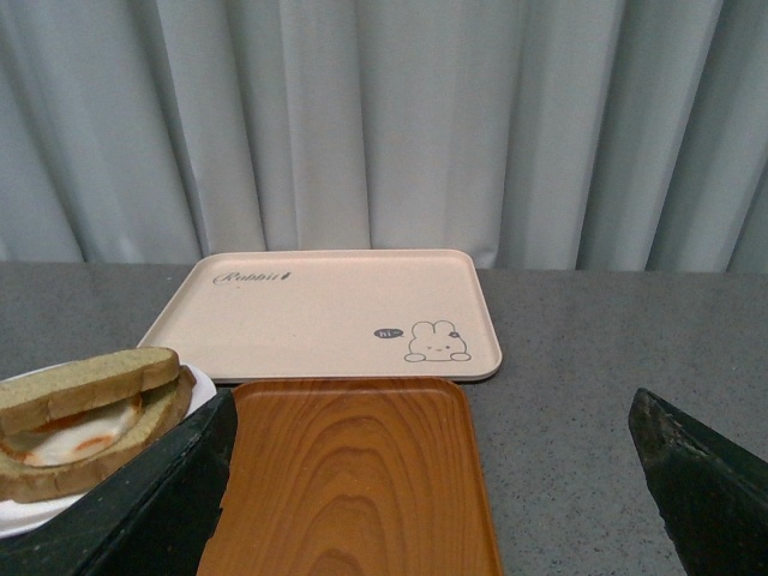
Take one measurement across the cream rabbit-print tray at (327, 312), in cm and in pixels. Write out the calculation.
Actual span ≈ 37.7 cm
Edges: (158, 316), (488, 315)
Apparent span = √((488 - 158)² + (316 - 315)²) = 330 px
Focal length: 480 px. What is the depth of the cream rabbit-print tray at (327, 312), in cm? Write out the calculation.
Distance from the camera = focal length × actual span / apparent span = 480 × 37.7 / 330 = 54.8 cm
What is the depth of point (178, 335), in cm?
53.0
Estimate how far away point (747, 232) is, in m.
0.62
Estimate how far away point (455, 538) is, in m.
0.32
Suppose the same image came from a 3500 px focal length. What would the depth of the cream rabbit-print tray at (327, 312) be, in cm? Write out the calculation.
Distance from the camera = focal length × actual span / apparent span = 3500 × 37.7 / 330 = 399.8 cm
